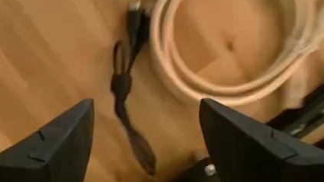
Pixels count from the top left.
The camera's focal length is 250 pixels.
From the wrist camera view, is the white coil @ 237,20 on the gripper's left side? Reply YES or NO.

NO

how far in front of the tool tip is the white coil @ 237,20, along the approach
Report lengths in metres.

approx. 0.125 m

